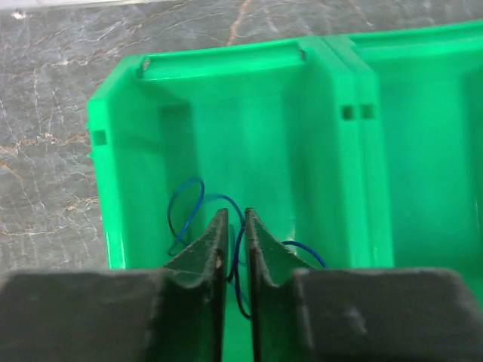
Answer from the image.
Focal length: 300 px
The green tray @ [346, 136] sits 65 millimeters from the gripper's fingertips.
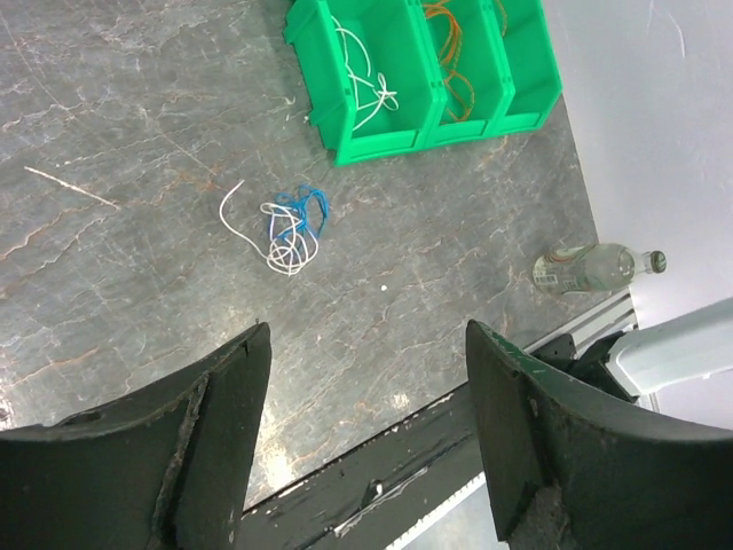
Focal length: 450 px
The glossy green plastic bin @ [391, 28] sits 442 millimeters from the gripper's fingertips.
